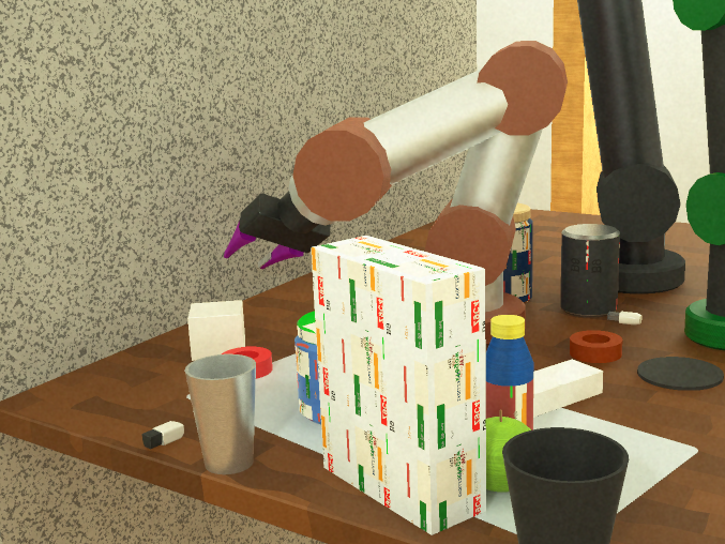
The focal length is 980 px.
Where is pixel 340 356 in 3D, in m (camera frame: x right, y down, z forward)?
(-0.019, 0.072, 0.842)

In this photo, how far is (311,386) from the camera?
98.2 centimetres

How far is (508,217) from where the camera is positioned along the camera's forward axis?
1190mm

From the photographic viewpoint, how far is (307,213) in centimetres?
113.2

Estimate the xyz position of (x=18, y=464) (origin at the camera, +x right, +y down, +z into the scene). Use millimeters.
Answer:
(-398, 222, 1121)

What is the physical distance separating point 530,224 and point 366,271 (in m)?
0.58

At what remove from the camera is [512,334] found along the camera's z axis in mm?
864

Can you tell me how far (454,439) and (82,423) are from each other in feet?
1.45

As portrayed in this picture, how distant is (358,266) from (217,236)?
602 millimetres

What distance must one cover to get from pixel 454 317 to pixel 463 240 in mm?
431

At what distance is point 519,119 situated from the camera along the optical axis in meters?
1.12

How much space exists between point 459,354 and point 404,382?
0.05 m

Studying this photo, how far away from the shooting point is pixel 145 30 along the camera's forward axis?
1.21m

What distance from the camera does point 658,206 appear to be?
134.2 centimetres

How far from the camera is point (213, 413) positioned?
87.6 centimetres

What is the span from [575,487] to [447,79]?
1.26 metres

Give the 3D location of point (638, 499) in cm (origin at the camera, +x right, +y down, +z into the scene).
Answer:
(23.3, 19.2, 82.7)

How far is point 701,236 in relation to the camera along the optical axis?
1148mm
